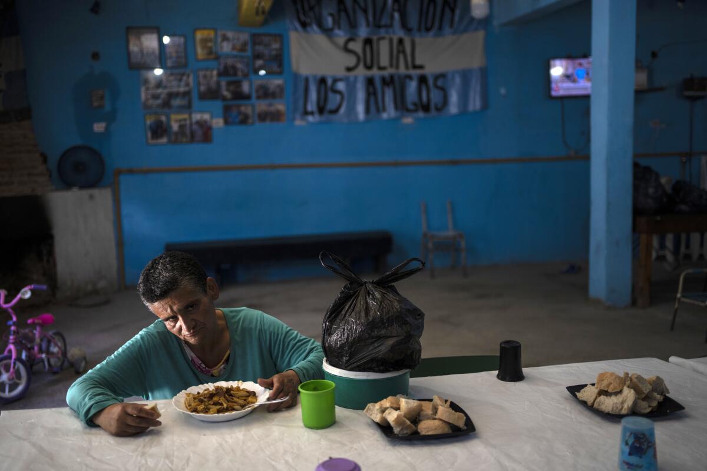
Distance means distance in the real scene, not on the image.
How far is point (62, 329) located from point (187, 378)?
3682 mm

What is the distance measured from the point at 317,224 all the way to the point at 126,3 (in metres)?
3.05

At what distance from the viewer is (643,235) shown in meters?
5.11

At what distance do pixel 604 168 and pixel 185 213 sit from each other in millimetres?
4231

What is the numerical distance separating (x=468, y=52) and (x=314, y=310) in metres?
3.63

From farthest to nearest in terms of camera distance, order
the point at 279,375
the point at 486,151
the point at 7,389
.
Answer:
the point at 486,151
the point at 7,389
the point at 279,375

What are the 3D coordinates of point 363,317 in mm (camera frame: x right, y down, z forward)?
(26, 209, 1538)

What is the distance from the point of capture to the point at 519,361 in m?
1.77

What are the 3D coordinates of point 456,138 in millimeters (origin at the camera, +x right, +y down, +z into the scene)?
(1212, -1136, 7098)

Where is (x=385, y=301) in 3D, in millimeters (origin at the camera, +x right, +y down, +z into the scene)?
(81, 170, 1556)

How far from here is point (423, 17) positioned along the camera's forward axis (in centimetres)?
689

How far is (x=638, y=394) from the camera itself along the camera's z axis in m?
1.50

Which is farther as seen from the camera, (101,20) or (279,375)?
(101,20)

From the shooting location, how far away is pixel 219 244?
6.38 metres

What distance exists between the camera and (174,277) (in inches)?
66.1

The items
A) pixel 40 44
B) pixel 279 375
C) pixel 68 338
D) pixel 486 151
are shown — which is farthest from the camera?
pixel 486 151

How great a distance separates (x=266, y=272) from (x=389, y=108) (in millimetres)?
2329

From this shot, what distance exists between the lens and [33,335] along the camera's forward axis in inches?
157

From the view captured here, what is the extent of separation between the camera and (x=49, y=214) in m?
5.94

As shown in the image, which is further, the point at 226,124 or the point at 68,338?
the point at 226,124

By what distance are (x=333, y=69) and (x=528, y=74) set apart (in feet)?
7.68

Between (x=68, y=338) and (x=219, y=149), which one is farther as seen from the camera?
(x=219, y=149)

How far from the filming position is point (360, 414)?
1544mm
